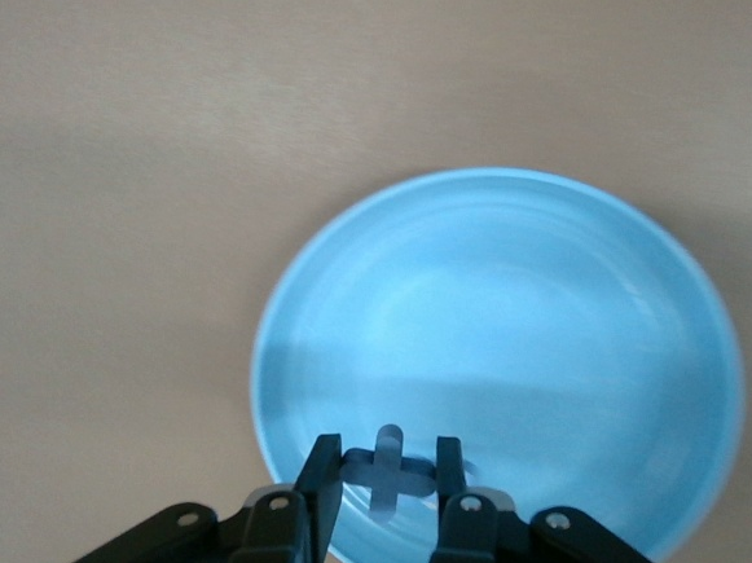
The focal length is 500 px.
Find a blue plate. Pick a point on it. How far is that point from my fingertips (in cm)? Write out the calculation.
Where the fingertips would meet: pixel (386, 483), depth ≈ 16.4 cm
Blue plate: pixel (505, 308), depth ≈ 21.9 cm
Forward = object depth − fingertip depth = 21.9 − 16.4 = 5.5 cm
Right of the fingertips ≈ 4.8 cm
Down from the fingertips ≈ -5.6 cm
Distance = √(forward² + right² + down²) = √(5.5² + 4.8² + (-5.6)²) = 9.2 cm
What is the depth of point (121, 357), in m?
0.25
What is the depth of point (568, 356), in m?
0.22
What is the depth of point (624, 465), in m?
0.23
